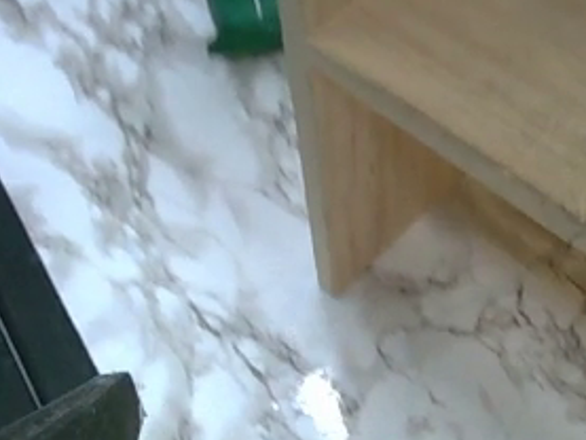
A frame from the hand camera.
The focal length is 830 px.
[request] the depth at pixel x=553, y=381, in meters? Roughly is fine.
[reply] 0.47 m
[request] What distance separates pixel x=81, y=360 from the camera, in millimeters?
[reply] 510 mm
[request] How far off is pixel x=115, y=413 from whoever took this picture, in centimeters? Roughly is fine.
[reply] 14 cm
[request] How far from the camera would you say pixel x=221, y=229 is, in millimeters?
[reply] 553 mm
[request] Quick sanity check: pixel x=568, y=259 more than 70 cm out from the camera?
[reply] no
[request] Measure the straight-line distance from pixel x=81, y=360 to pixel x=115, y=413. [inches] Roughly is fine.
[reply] 15 in
